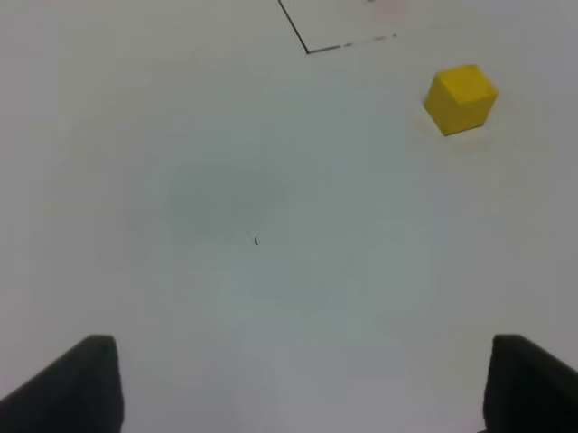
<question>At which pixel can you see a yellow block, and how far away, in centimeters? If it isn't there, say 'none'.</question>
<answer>(461, 98), 44.8 centimeters</answer>
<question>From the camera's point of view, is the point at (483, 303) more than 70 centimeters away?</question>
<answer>No</answer>
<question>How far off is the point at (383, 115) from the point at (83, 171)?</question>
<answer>25.8 centimeters</answer>
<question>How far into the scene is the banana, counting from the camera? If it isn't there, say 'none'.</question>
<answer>none</answer>
